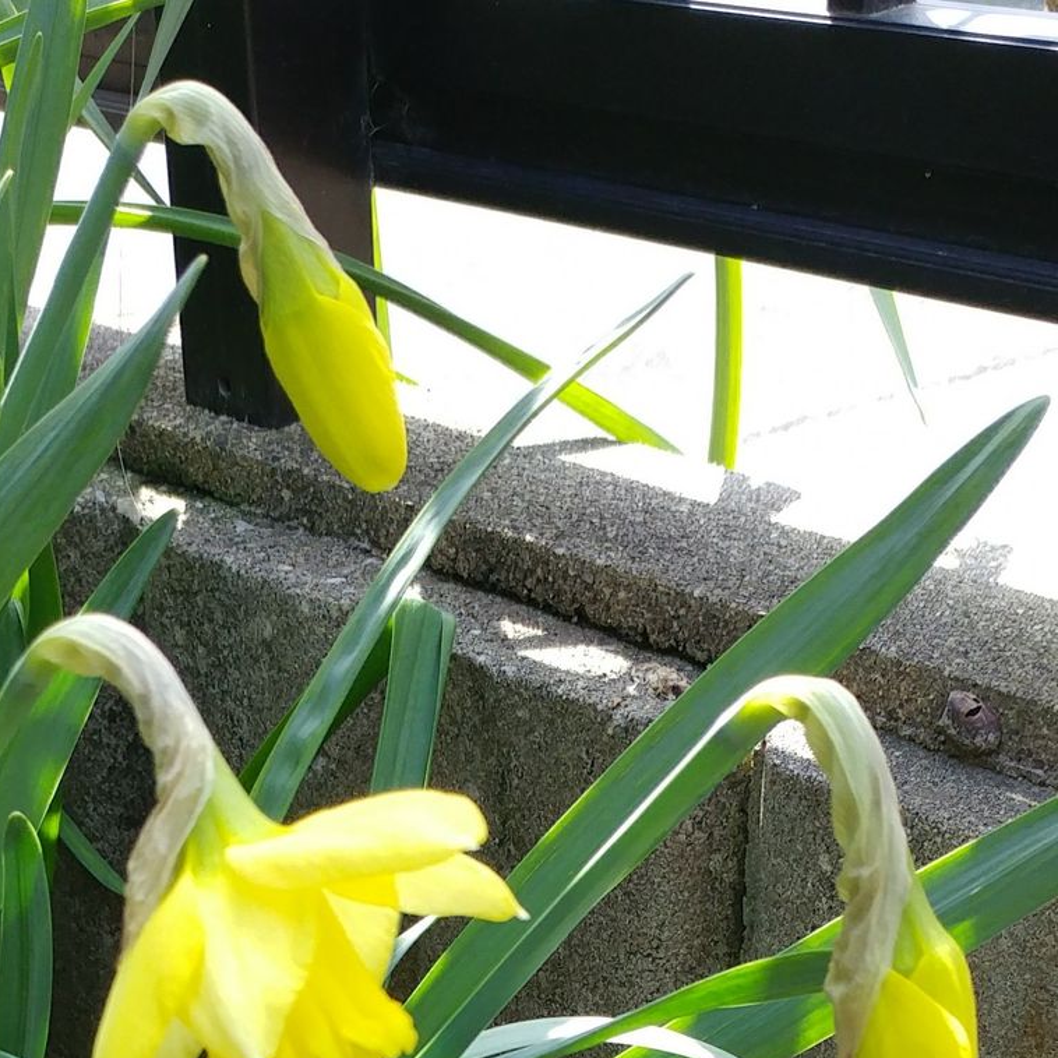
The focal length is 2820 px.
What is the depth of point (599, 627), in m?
0.64
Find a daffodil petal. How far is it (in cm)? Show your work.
Position in the image: (363, 840)
Edge pixels: (233, 864), (480, 814)
Apparent size = √((480 − 233)² + (864 − 814)²) = 252 px
True size ≈ 3.4 cm
Distance = focal length × true size / apparent size = 2820 × 3.4 / 252 = 38.0 cm
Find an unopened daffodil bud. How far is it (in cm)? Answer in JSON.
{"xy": [888, 952], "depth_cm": 39.5}
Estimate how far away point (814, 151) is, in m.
0.64
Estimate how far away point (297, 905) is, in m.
0.38
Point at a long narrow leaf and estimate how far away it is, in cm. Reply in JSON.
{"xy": [679, 732], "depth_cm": 48.3}
